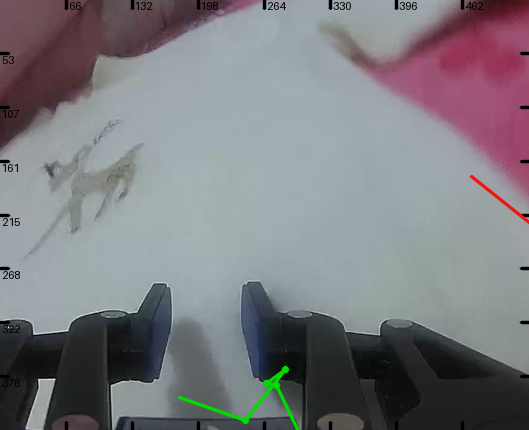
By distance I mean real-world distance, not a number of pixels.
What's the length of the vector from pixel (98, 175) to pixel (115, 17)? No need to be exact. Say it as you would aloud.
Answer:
Three hundred twenty-one millimetres
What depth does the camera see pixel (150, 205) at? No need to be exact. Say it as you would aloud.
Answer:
Two hundred seventy-two millimetres
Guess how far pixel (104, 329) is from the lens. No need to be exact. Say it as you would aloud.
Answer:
Eighty-eight millimetres
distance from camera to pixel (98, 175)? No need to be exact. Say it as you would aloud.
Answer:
Three hundred thirty-six millimetres
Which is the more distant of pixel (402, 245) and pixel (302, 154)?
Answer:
Pixel (302, 154)
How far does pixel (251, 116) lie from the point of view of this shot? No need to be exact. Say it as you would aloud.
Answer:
Two hundred ninety-six millimetres
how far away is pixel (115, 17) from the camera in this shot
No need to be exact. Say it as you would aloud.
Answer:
Five hundred forty-six millimetres
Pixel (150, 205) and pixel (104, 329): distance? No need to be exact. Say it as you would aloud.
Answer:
One hundred ninety millimetres
